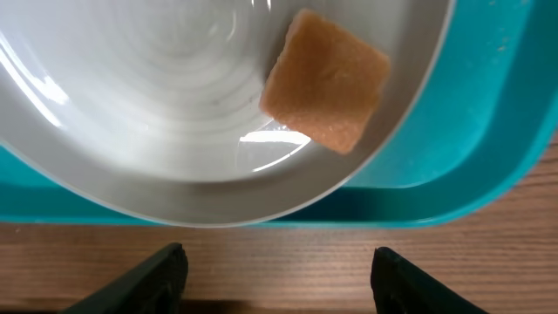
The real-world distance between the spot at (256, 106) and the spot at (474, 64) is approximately 9.1 cm.
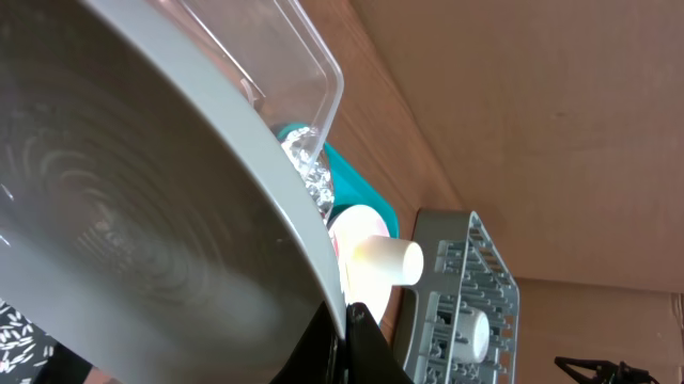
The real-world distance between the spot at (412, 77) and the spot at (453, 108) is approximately 10.0 cm.
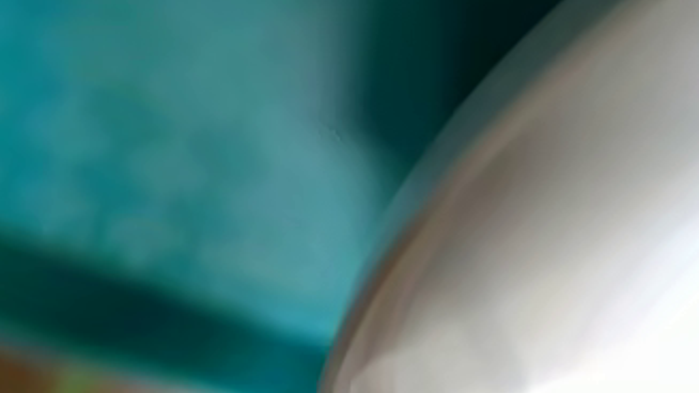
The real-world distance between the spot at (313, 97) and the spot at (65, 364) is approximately 11.1 cm.
